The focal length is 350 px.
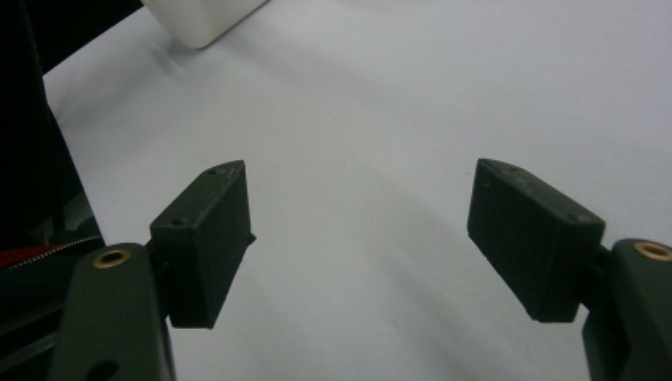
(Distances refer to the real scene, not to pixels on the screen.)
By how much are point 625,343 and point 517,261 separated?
0.090ft

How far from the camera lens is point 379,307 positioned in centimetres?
15.8

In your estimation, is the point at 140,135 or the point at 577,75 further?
the point at 140,135

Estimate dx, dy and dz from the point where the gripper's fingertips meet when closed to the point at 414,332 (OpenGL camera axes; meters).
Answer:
(0.025, -0.052, -0.035)

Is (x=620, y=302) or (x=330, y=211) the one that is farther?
(x=330, y=211)

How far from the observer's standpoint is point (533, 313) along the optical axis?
0.08 metres

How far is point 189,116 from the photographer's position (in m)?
0.30

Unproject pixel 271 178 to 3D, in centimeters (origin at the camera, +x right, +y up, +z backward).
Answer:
(-4.1, 0.9, -22.6)

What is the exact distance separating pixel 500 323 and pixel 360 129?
0.14 metres

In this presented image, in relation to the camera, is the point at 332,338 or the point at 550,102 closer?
the point at 332,338

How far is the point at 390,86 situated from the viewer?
239mm

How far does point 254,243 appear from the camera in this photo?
0.20m

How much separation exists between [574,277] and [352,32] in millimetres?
268

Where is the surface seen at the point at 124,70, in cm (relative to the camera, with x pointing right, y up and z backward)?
(-24.5, 14.1, -39.8)

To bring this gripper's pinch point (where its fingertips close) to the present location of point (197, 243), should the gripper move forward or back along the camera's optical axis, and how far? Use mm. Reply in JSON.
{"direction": "back", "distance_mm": 41}

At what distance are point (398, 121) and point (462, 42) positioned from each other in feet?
0.27

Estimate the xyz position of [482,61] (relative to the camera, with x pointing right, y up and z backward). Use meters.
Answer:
(0.097, 0.085, -0.224)

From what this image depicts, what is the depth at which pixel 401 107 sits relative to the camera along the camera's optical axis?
0.738 feet

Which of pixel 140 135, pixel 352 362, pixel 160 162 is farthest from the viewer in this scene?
pixel 140 135

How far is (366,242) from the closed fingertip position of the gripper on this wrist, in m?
0.07

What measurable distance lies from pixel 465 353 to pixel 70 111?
0.46 meters

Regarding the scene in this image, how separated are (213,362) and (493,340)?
13.0 centimetres

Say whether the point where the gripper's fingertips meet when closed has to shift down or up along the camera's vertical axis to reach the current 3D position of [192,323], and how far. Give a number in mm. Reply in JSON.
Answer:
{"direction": "down", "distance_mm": 21}

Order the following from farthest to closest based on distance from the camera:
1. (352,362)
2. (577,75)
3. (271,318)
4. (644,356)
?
(577,75), (271,318), (352,362), (644,356)

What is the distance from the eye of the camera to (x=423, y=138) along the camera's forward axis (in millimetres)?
205

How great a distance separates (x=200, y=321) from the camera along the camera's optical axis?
77 millimetres

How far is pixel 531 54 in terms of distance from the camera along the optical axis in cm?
21.3
